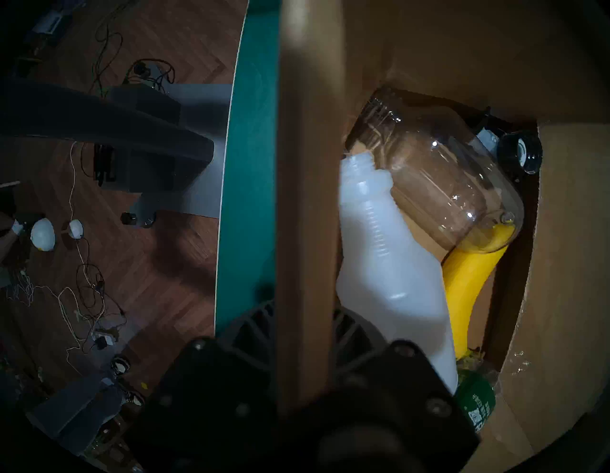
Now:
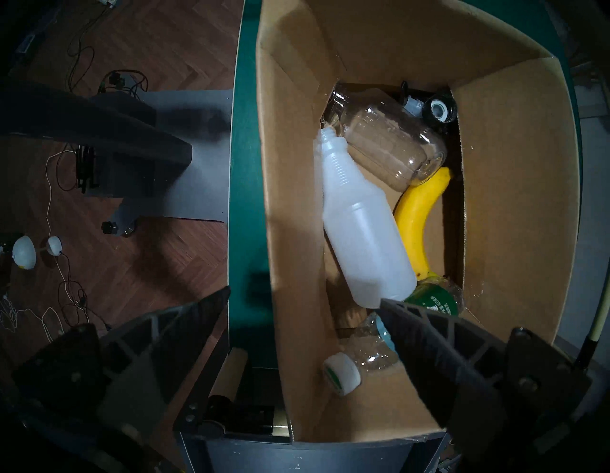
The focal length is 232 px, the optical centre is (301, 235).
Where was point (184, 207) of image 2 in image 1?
[203, 204]
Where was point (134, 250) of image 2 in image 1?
[152, 242]
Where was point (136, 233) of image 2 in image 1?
[155, 225]
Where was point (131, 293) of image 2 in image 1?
[147, 283]
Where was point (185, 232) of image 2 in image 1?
[203, 230]
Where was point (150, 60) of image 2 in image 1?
[178, 51]
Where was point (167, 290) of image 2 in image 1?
[182, 284]
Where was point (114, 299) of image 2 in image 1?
[130, 287]
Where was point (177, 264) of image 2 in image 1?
[193, 260]
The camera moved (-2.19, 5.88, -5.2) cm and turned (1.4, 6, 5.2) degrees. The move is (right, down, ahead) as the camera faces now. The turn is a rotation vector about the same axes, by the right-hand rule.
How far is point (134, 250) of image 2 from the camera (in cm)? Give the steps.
In image 1: (152, 242)
Lens distortion: too large to triangulate
Depth: about 108.9 cm
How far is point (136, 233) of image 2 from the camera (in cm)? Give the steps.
In image 1: (155, 225)
Lens distortion: too large to triangulate
Depth: about 107.5 cm
